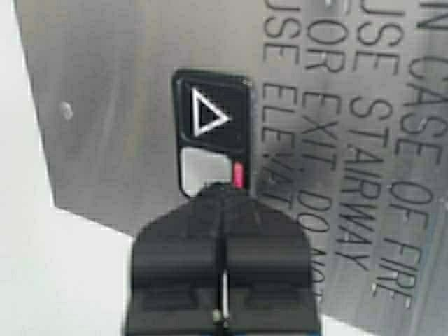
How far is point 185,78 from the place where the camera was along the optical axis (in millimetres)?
178

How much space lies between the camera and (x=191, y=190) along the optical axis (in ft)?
0.663
